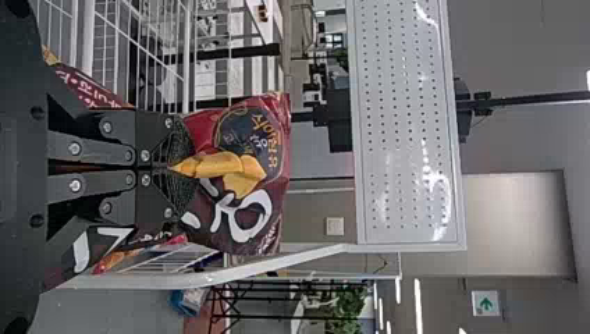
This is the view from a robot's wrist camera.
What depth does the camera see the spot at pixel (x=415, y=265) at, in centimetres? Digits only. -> 208.0
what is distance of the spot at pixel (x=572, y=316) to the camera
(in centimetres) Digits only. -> 204.7
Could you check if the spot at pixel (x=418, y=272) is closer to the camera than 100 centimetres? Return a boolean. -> False
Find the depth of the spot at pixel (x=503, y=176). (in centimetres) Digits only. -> 207.1
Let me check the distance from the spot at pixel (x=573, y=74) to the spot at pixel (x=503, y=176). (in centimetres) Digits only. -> 77.6
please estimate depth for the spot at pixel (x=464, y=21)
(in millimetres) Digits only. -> 3236
